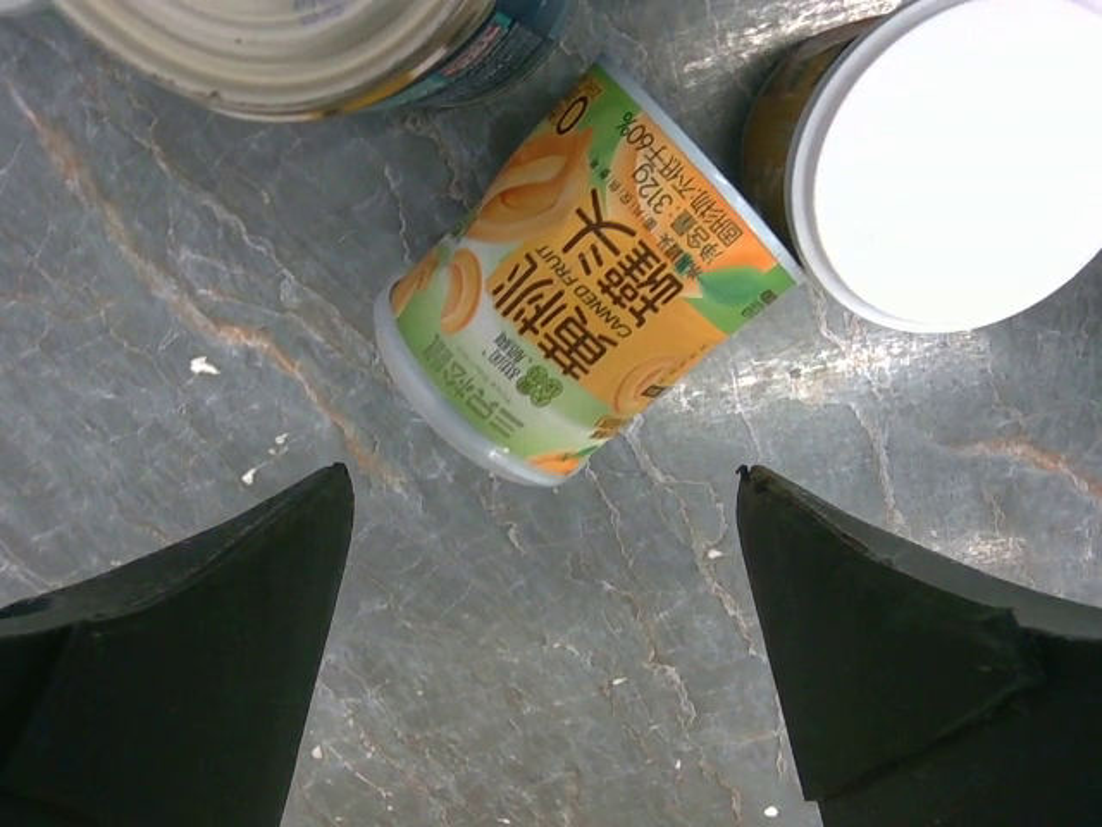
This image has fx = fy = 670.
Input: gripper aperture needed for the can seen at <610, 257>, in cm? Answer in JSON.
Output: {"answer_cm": 8.5}
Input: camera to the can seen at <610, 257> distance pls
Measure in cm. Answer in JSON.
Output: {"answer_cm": 14.2}
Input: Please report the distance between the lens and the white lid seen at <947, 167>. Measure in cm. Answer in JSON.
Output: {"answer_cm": 12.8}
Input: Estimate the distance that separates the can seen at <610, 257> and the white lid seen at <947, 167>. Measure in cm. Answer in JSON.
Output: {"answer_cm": 6.7}
